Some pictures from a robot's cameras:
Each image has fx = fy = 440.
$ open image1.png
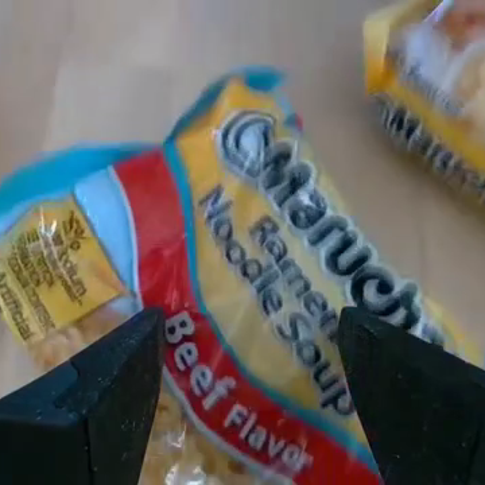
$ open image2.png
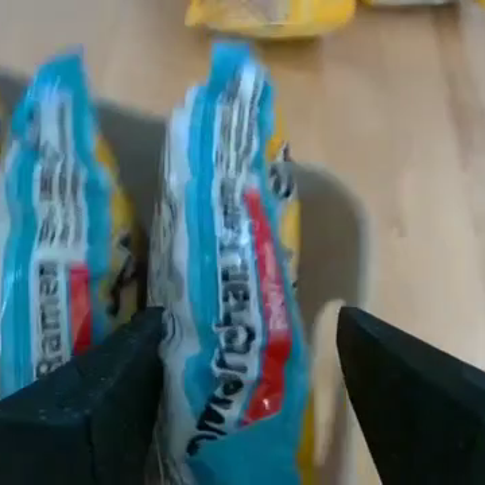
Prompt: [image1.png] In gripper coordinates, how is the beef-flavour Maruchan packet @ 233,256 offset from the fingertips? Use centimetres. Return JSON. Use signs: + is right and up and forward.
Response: {"right_cm": -0.4, "up_cm": 1.5, "forward_cm": 0.6}

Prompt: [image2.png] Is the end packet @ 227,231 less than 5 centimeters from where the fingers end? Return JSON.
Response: {"answer": true}

